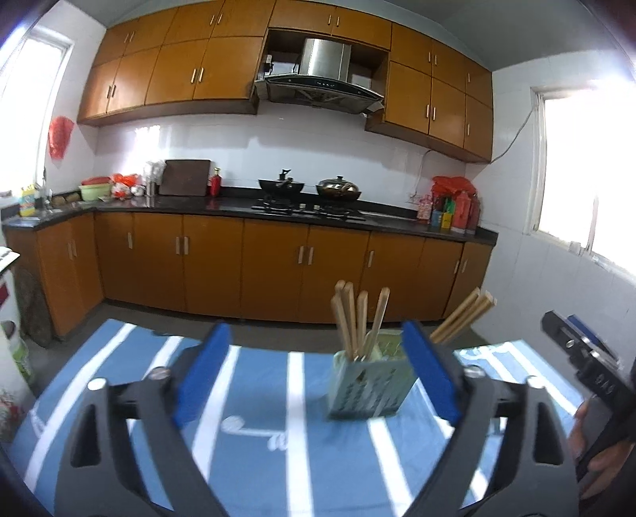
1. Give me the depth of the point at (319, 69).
Around 1.34 m.
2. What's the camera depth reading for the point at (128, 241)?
Approximately 1.26 m.
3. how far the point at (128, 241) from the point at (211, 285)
Straight line: 0.67 m.
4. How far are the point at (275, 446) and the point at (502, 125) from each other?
~2.54 m
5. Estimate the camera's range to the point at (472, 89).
Somewhere near 1.44 m.
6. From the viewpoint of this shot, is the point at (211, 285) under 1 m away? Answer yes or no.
no
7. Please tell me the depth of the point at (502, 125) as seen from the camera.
Its depth is about 1.46 m.
